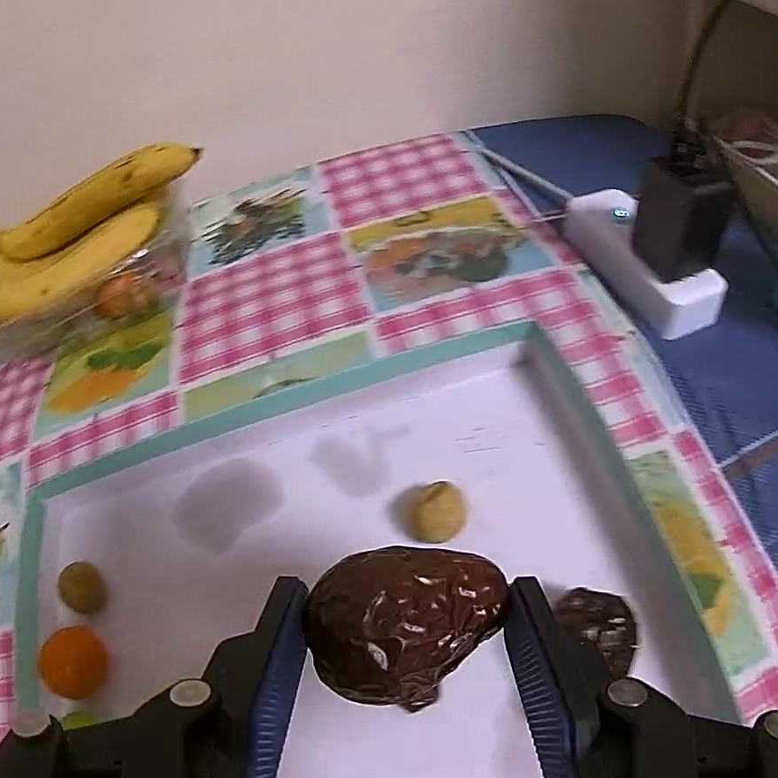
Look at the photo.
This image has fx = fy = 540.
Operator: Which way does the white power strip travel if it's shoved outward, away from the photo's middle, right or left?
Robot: right
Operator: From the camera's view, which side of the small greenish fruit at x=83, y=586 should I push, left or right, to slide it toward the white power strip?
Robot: left
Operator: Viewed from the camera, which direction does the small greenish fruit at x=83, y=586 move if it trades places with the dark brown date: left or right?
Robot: right
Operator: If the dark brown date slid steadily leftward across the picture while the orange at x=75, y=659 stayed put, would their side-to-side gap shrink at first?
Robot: yes
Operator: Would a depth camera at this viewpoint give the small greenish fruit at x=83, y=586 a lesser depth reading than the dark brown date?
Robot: no
